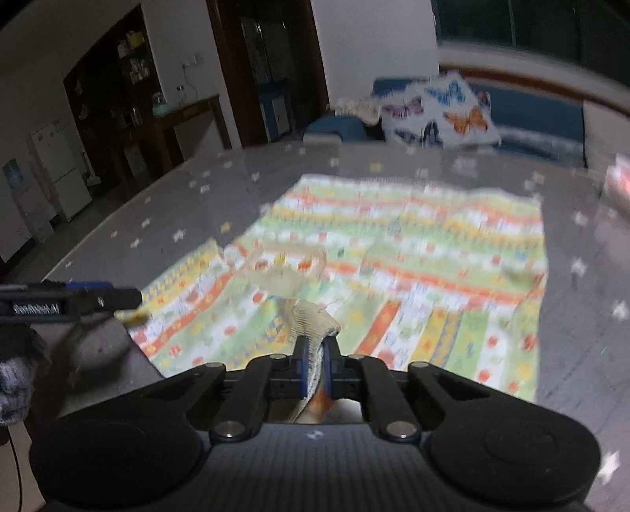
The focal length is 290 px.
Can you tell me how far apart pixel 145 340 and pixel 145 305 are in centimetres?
4.5

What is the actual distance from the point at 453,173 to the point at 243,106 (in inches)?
91.94

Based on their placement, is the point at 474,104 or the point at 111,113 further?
the point at 111,113

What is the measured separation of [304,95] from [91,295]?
3808mm

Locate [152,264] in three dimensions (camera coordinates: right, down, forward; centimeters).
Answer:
(-21.2, -1.0, 33.8)

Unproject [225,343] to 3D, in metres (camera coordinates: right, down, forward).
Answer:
(-0.069, 0.055, 0.215)

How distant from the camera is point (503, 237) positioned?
263 mm

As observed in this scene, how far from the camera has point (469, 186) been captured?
1.171 ft

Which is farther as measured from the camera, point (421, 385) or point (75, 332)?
point (75, 332)

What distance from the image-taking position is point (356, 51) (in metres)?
1.524

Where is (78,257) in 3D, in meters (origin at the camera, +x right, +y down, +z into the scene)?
(-0.446, -0.028, 0.417)

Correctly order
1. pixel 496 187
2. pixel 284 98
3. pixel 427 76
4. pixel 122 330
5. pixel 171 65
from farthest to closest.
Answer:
1. pixel 284 98
2. pixel 171 65
3. pixel 427 76
4. pixel 496 187
5. pixel 122 330

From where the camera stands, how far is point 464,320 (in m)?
0.200

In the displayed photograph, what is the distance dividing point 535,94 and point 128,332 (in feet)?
6.797

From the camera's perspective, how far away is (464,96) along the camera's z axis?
3.929ft

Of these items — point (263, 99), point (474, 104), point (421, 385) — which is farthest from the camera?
point (263, 99)

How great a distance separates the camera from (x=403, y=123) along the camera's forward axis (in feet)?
4.213

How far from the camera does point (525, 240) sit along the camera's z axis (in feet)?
0.815

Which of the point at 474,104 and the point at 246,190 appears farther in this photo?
the point at 474,104

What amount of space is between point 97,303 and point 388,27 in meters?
2.060

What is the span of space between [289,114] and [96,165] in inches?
120.12

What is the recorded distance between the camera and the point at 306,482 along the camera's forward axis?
0.041 meters

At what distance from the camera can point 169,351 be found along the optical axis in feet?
0.714
